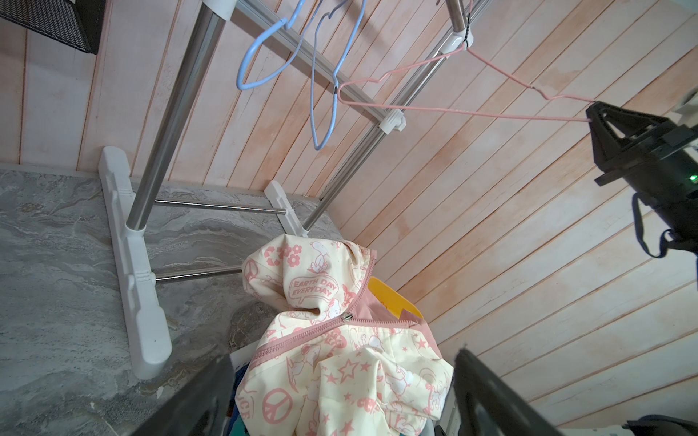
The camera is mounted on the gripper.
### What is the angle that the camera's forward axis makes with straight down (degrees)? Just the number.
66

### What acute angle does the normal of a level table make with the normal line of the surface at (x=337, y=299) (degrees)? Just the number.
45

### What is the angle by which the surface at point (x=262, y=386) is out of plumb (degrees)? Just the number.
29

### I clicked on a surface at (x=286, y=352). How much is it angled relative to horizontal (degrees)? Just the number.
6

